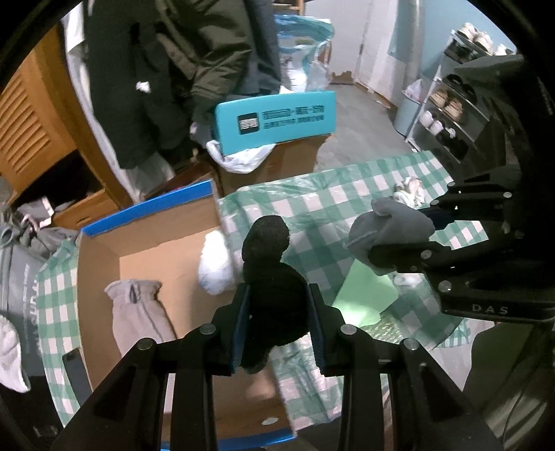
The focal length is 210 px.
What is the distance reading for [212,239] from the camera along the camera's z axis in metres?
0.297

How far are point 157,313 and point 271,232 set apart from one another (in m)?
0.232

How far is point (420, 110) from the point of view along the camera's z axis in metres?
0.893

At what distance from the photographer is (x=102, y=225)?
0.757ft

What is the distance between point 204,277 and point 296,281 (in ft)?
0.646

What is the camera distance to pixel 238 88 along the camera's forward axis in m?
0.441

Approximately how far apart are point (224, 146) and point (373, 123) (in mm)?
1179

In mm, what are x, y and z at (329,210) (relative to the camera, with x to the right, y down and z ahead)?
(97, -44, 381)

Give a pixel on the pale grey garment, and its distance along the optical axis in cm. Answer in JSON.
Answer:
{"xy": [139, 316], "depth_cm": 23.0}

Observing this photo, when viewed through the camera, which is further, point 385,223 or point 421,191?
point 421,191

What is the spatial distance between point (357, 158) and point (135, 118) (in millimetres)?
986

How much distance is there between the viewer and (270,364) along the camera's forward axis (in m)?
0.252

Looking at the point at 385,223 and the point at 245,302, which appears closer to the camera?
the point at 245,302

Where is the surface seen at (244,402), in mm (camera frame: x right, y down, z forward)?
(-44, 234, 225)

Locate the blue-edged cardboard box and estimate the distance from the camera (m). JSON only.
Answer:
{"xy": [146, 212], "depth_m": 0.250}

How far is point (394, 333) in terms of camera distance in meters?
0.264

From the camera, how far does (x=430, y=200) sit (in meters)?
0.415

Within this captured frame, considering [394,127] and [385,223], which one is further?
[394,127]

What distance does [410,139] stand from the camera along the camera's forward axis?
1.100 m
